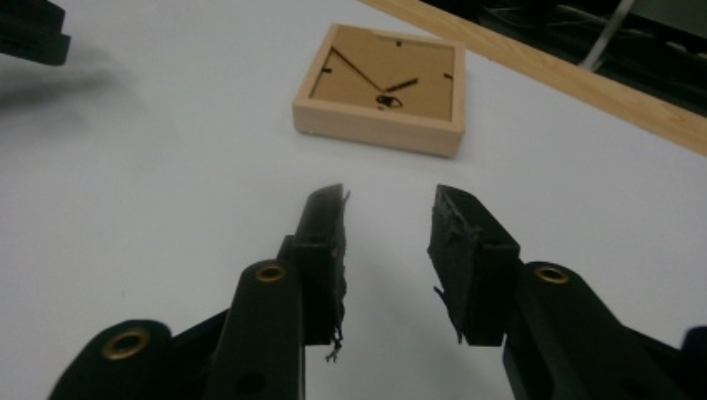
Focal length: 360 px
<question>Any idea how far the clock at column 379, row 87 is from the spot at pixel column 182, row 235 in centimetres?</question>
<answer>~17.2 centimetres.</answer>
<question>Distance from the spot at pixel column 511, row 97 to the spot at pixel column 646, row 167 in centimetres?</question>
<answer>~11.7 centimetres.</answer>
<question>Compared with the spot at pixel column 244, row 45, is the spot at pixel column 646, row 167 closer to the camera?</question>
<answer>Yes.</answer>
<question>At what distance from the camera does the clock at column 379, row 87 appear in centimetres?</question>
<answer>~27.4 centimetres.</answer>
<question>How far into the scene is the spot at pixel column 299, row 290, counting from the camera in centimetres?</question>
<answer>~6.7 centimetres.</answer>
<question>For this image, is the camera closer to the spot at pixel column 309, row 29 or not, when compared with the spot at pixel column 182, row 235?</question>
<answer>No.</answer>
<question>Identify the one closer to the camera: the spot at pixel column 511, row 97 or the spot at pixel column 551, row 47.</question>
<answer>The spot at pixel column 511, row 97.</answer>
